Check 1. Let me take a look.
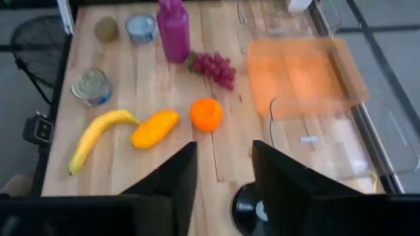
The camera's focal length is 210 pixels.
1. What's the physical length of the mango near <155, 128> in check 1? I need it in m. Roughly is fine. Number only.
0.11
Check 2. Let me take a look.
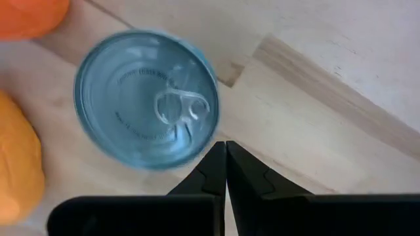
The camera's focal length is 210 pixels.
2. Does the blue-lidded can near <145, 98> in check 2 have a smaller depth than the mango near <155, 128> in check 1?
Yes
